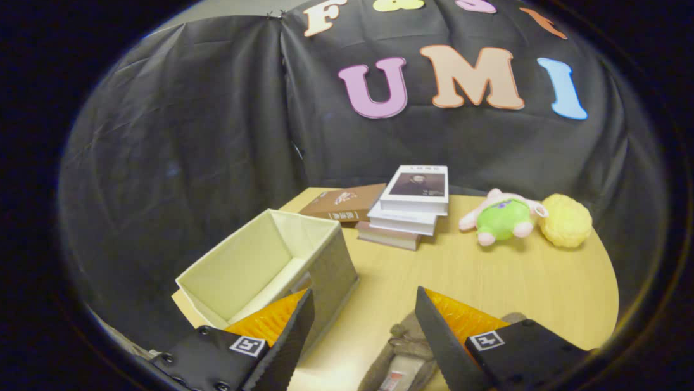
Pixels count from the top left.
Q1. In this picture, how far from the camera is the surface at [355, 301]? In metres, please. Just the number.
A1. 0.339

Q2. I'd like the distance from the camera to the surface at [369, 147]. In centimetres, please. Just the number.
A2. 94.4

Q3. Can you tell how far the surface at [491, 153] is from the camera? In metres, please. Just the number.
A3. 0.644

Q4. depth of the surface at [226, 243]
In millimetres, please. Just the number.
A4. 340

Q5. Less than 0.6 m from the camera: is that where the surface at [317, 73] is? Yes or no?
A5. no

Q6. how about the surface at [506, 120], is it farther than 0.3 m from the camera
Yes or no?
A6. yes

